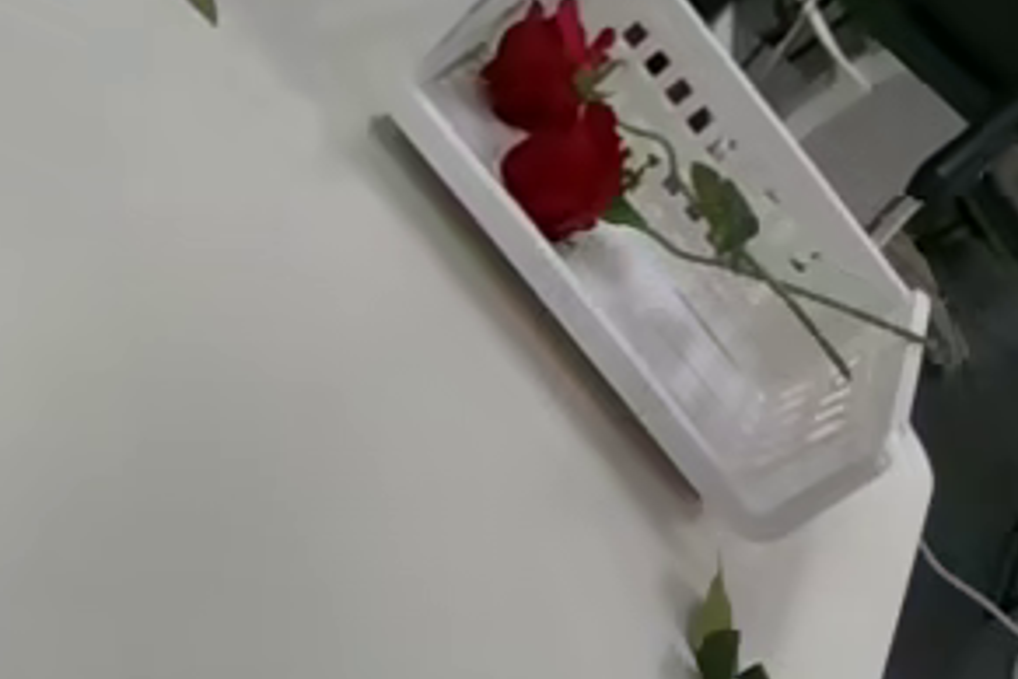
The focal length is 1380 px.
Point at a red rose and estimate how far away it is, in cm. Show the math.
Pixel: (564, 183)
Opposite edges: (549, 132), (595, 223)
Size in the image = sqrt((595 - 549)**2 + (223 - 132)**2) = 102 px
Real size ~ 6.0 cm
Depth = focal length * real size / size in the image = 1380 * 6.0 / 102 = 81.2 cm
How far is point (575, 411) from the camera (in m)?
0.785
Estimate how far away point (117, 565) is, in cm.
49.9
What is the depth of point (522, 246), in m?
0.768
